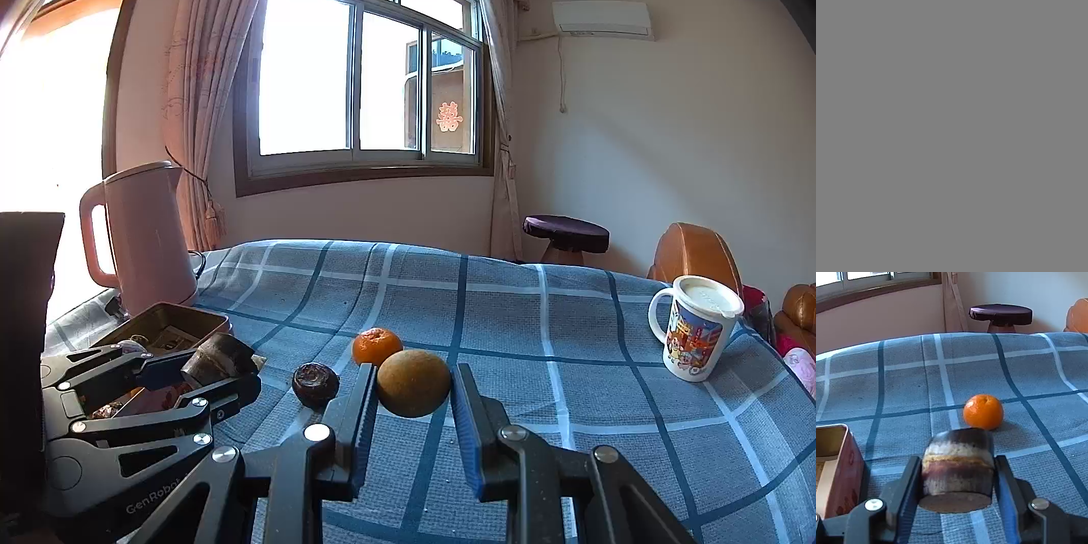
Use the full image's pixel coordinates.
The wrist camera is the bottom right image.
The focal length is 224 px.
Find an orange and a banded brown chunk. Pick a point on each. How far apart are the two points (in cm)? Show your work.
Orange: pixel (983, 411), depth ≈ 25.3 cm
Banded brown chunk: pixel (957, 466), depth ≈ 9.7 cm
Difference across the image ≈ 3.6 cm
Depth difference = 25.3 − 9.7 = 15.6 cm
Distance = √(difference across the image² + depth difference²) = √(3.6² + 15.6²) = 16.0 cm
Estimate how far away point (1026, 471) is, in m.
0.209
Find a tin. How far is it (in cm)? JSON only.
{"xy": [847, 448], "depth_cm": 18.8}
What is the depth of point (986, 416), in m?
0.252
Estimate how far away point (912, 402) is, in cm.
32.4
